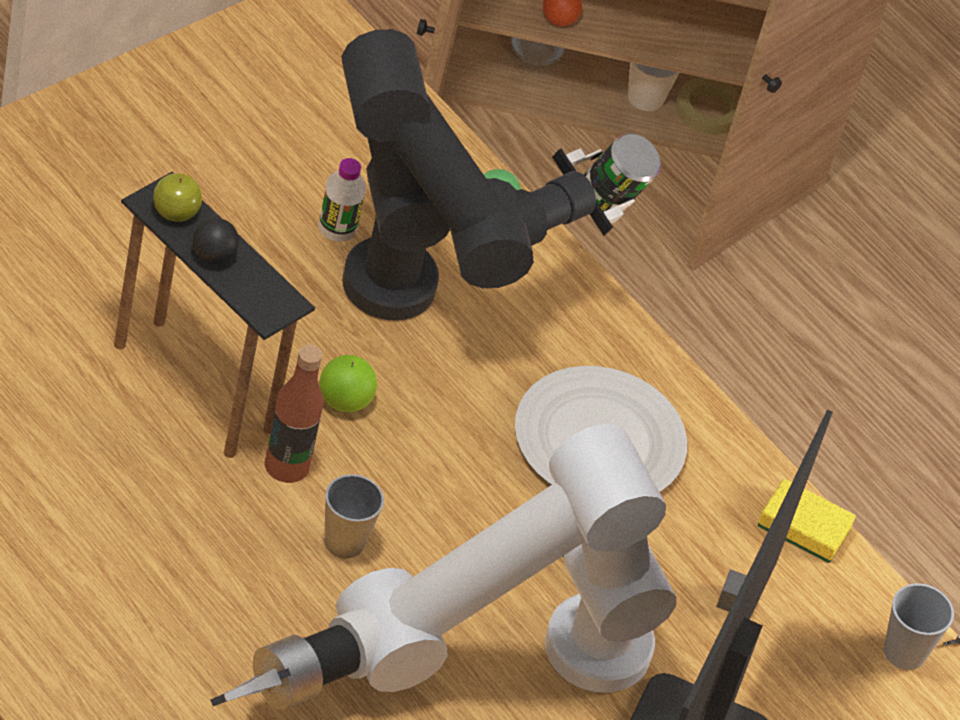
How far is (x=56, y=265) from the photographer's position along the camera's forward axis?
5.433 meters

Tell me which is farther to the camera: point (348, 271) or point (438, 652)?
point (348, 271)

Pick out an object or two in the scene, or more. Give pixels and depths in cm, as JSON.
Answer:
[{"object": "cup", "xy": [916, 625], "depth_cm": 525.2}, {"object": "bottle", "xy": [296, 420], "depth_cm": 516.2}]

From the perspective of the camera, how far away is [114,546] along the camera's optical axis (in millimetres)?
5148

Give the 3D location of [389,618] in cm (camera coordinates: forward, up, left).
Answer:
(498.5, -32.1, 11.3)

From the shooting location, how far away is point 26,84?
6509 mm

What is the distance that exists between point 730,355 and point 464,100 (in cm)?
67.0

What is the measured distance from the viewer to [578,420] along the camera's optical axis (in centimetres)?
540.7

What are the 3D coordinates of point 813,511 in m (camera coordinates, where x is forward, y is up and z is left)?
(5.337, -0.202, -0.444)

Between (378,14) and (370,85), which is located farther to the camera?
(378,14)

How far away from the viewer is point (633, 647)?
513.9 centimetres

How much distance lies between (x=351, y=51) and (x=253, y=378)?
1.578 feet

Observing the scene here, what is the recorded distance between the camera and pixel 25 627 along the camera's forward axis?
504.4 cm

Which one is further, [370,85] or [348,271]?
[348,271]

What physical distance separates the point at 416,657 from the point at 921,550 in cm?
159.9

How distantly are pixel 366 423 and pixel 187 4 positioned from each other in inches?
59.29

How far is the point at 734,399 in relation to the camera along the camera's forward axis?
6.527 meters

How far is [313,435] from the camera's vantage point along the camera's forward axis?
17.068 ft
